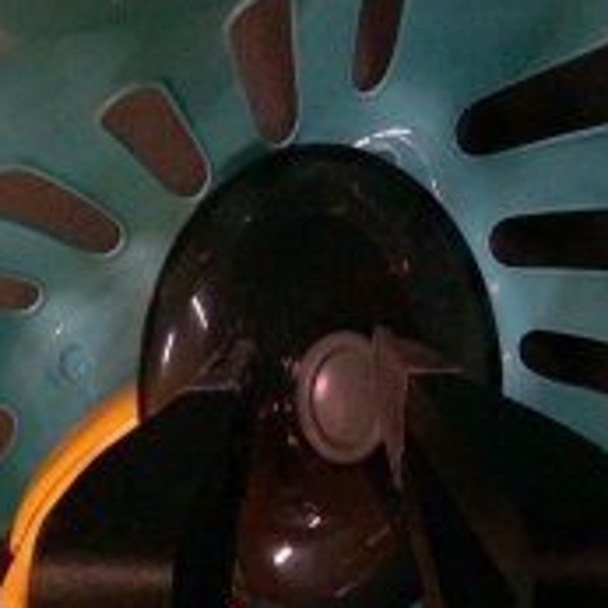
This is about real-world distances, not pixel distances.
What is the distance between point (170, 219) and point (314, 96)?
0.062 metres

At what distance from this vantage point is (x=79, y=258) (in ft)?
0.620

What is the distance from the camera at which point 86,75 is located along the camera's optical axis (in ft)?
0.363

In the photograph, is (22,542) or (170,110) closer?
(170,110)

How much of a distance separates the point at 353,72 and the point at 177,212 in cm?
7.2

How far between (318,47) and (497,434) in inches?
3.81

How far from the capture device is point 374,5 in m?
0.148

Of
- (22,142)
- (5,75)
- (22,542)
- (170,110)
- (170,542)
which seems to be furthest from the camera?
(22,542)

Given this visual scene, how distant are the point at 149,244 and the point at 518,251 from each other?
0.443 feet

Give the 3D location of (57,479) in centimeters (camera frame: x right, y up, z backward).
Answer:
(-8.4, -4.5, -18.3)

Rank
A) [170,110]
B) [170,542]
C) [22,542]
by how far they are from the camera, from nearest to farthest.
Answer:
[170,542], [170,110], [22,542]

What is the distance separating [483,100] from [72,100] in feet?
0.428

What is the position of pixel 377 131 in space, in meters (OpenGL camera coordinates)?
(0.027, 0.048, -0.206)

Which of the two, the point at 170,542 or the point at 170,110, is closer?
the point at 170,542

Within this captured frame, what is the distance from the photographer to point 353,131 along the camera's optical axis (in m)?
0.204

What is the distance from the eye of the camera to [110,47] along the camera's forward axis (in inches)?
4.23

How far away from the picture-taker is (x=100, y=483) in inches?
3.31

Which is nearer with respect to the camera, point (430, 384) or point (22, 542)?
point (430, 384)

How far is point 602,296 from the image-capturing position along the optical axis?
0.571 ft

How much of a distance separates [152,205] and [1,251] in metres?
0.051

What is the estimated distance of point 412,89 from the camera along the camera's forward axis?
0.195 meters

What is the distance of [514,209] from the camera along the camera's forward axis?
0.195 m

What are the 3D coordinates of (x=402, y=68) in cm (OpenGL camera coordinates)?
(3.3, 6.0, -18.8)
